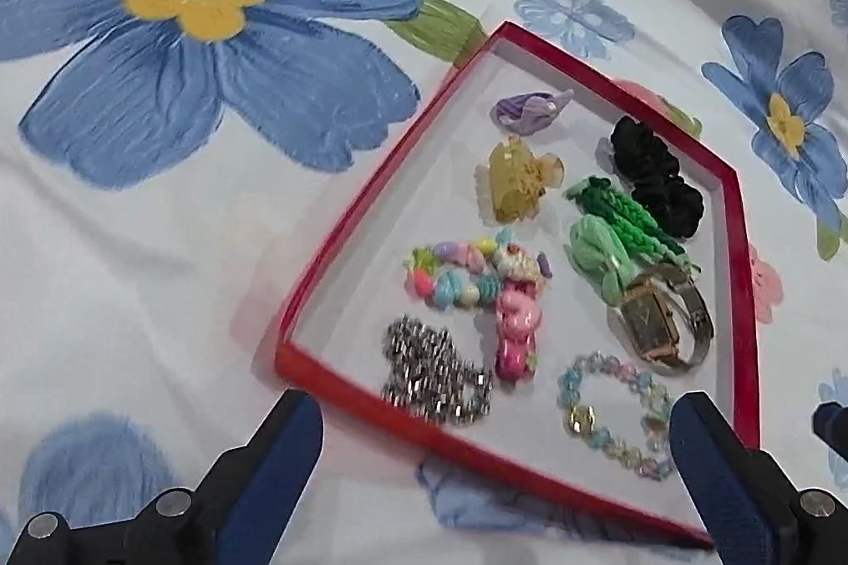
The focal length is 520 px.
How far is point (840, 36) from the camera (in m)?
0.51
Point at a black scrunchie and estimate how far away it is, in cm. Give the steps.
Location: (642, 157)
Edge pixels: (617, 123), (693, 234)
Span in pixels = sqrt((693 - 617)^2 + (234 - 123)^2) = 135 px
Actual span ≈ 8.8 cm
Depth = focal length * actual span / span in pixels = 520 * 8.8 / 135 = 33.9 cm
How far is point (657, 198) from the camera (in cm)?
30.9
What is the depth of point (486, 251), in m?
0.23
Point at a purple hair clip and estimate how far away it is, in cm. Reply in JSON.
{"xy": [530, 112], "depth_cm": 29.7}
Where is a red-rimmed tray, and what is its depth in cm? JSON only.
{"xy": [429, 191], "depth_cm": 24.1}
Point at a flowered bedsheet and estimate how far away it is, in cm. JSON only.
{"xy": [132, 71], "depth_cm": 17.9}
